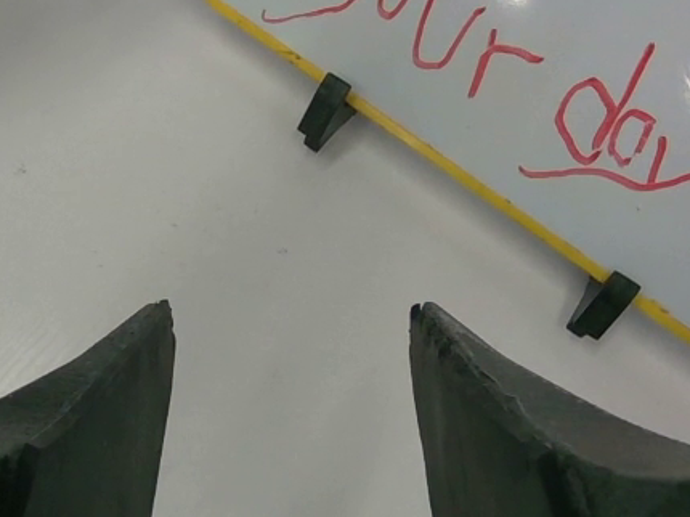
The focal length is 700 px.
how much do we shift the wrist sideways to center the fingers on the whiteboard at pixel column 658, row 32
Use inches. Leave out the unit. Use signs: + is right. 5.6
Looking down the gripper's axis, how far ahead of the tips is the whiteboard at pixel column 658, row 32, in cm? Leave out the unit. 15.2
